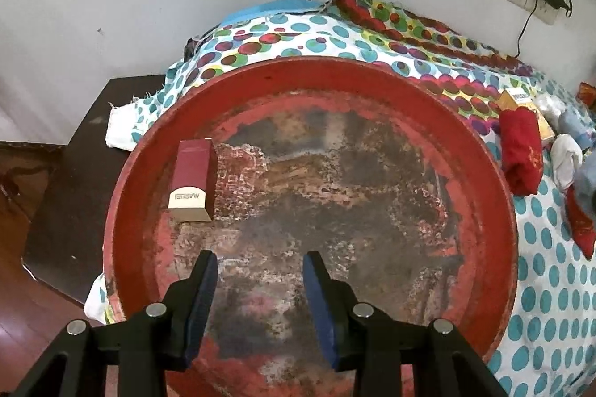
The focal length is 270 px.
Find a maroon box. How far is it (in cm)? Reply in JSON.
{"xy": [194, 180], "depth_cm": 19.9}
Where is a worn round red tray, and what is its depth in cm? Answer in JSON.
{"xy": [482, 161], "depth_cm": 18.2}
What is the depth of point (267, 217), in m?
0.21
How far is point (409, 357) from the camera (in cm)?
6.2
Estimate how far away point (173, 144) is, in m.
0.24
